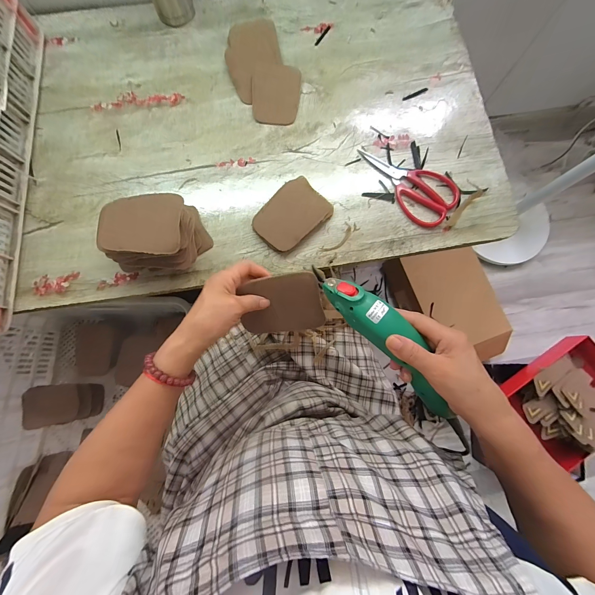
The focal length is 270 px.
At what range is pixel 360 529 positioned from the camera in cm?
17.8

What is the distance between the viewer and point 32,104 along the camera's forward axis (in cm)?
50.6

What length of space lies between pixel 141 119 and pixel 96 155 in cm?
10.7

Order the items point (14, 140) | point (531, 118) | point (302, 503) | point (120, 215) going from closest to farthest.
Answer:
point (302, 503) → point (120, 215) → point (14, 140) → point (531, 118)

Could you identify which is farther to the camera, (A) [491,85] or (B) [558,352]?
(A) [491,85]

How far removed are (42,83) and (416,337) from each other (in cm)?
80.0

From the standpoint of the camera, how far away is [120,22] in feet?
1.83

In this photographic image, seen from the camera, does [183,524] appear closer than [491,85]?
Yes

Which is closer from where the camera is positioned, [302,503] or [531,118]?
[302,503]

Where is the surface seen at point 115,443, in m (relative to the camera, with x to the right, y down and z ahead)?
(-0.177, 0.142, 0.266)

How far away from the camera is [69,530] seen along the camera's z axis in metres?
0.22

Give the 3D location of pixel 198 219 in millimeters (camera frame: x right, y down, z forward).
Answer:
(-171, -135, 471)

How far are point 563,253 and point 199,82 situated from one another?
132.7 centimetres

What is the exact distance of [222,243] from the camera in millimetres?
465

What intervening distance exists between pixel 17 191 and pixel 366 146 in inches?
24.27

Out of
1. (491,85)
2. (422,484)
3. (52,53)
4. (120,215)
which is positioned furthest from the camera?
(491,85)

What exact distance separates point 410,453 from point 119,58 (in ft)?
2.69

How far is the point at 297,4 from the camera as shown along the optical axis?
56.8cm

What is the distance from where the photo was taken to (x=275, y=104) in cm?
51.2

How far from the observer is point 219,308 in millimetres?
298

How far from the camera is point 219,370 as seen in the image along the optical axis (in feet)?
1.48

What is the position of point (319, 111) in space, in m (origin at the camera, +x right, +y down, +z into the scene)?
(0.043, -0.354, 0.518)

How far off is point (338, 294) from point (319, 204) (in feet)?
0.72
